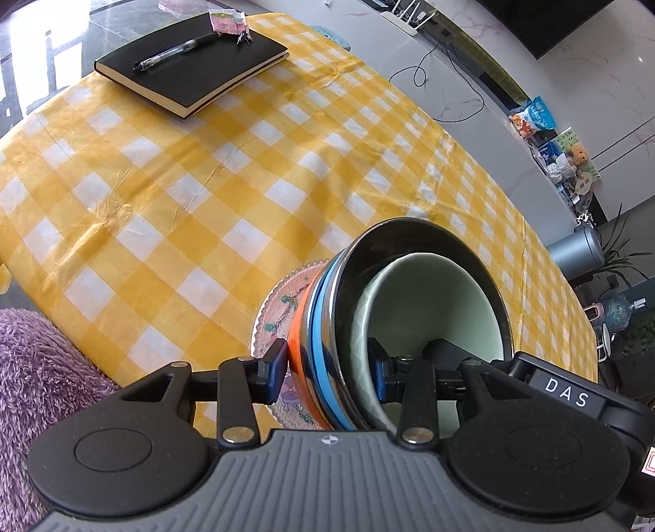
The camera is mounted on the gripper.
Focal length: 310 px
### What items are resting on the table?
Nested bowls, a plate, a notebook, a pen

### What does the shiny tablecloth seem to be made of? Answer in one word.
Plastic

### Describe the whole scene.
A black gripper reaches over a table that has a checked cloth on it, close to a stack of nested bowls on a plate. A notebook with a pen on top sits near the far edge of the table. Something fluffy is beside the table, and assorted household things are in the background.

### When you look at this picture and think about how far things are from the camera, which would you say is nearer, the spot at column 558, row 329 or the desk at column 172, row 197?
The desk at column 172, row 197.

